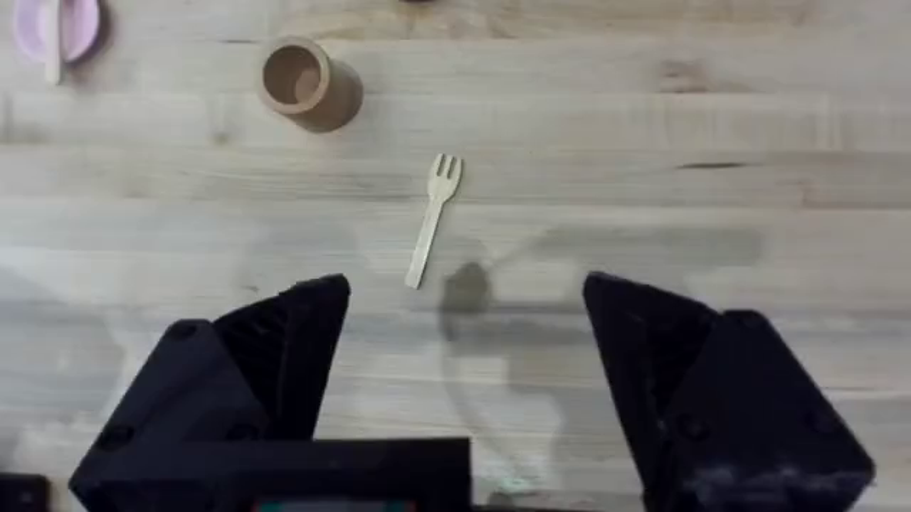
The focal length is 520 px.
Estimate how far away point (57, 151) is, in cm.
45.8
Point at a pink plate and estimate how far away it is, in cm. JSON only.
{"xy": [83, 23], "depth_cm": 45.1}
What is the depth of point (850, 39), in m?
0.402
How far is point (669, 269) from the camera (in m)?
0.408
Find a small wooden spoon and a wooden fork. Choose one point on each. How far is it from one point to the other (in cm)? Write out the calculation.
Small wooden spoon: at (53, 34), depth: about 45.1 cm
Wooden fork: at (432, 221), depth: about 42.3 cm
Offset across the image: about 36.9 cm
Depth offset = 45.1 - 42.3 = 2.8 cm
Straight-line distance = sqrt(offset across the image^2 + depth offset^2) = sqrt(36.9^2 + 2.8^2) = 37.0 cm
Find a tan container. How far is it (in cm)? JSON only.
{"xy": [305, 81], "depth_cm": 41.9}
